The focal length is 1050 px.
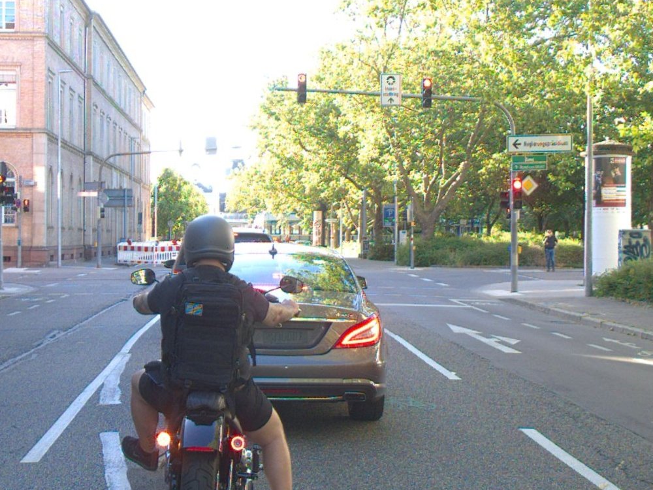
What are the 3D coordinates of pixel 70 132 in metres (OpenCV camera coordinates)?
(-13.65, -5.73, 55.48)

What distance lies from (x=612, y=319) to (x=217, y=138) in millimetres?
33621

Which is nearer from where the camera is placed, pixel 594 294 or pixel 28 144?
pixel 594 294

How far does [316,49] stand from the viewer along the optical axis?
74.6 metres

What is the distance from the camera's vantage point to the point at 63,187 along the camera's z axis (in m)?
52.9

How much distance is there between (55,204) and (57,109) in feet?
14.5

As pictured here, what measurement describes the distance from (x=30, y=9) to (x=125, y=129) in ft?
100.0

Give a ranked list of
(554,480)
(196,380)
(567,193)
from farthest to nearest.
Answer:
(567,193) → (554,480) → (196,380)

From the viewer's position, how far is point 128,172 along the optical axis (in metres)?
77.6

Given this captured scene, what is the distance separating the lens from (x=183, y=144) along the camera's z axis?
51.7 meters

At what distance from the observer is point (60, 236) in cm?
4782

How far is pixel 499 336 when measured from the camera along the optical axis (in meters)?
16.9

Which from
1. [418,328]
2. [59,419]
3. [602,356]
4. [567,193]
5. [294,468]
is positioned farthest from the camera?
[567,193]

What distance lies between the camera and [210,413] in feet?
15.0

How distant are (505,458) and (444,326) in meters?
11.4

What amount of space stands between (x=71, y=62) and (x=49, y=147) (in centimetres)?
722

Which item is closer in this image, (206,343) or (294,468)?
(206,343)

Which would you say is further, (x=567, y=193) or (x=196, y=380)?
(x=567, y=193)

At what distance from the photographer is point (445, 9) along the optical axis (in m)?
27.3

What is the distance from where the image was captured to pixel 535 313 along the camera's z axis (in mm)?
22752

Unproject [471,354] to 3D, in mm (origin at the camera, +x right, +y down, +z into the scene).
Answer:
(1939, 1399, 14346)

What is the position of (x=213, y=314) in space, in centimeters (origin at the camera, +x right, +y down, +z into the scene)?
(-52, 31, 482)

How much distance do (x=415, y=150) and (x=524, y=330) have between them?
134 feet
